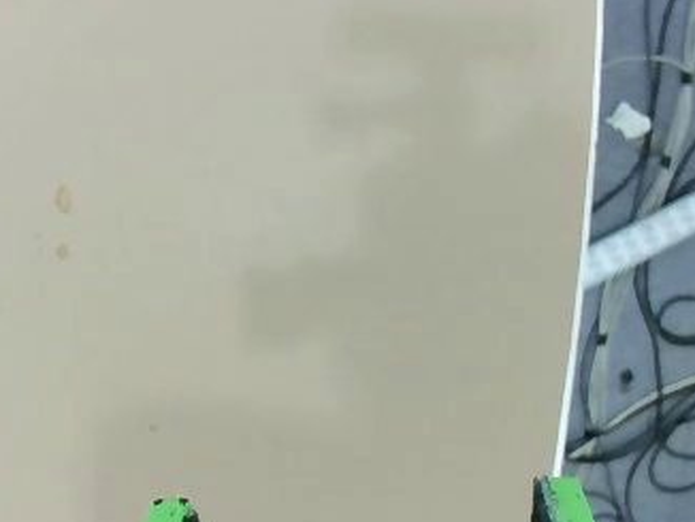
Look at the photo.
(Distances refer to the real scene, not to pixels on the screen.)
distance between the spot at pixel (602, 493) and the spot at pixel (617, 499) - 37 mm
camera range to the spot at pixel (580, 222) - 323 mm
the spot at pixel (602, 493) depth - 1340 mm
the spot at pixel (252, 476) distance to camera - 341 mm
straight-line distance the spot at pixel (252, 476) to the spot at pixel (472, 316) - 123 mm
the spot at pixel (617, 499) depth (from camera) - 1345 mm
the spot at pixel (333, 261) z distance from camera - 324 mm
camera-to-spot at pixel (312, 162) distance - 316 mm
